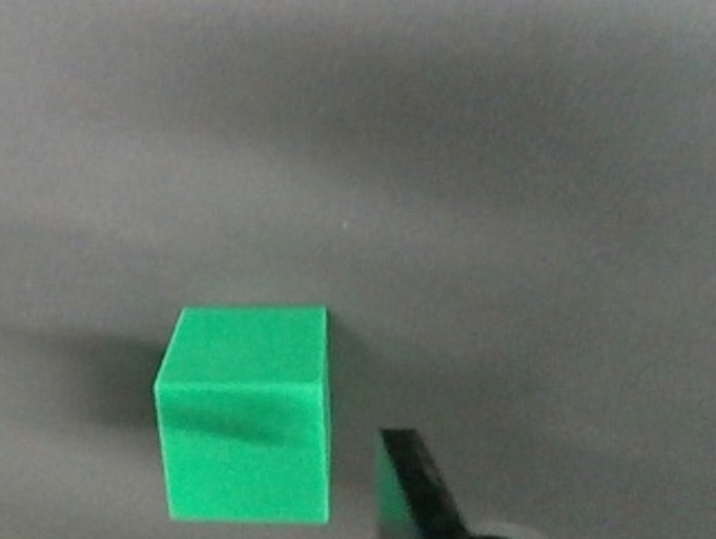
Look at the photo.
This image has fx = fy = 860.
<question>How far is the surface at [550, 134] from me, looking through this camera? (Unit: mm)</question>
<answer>188 mm</answer>
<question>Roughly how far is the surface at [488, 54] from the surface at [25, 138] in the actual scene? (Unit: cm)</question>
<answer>10.4 cm</answer>
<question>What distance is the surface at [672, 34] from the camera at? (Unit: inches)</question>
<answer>7.1 in</answer>
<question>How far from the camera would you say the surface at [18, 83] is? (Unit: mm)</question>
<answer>181 mm</answer>
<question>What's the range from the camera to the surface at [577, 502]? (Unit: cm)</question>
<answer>22.6 cm</answer>
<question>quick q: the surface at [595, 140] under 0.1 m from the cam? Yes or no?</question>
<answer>no</answer>
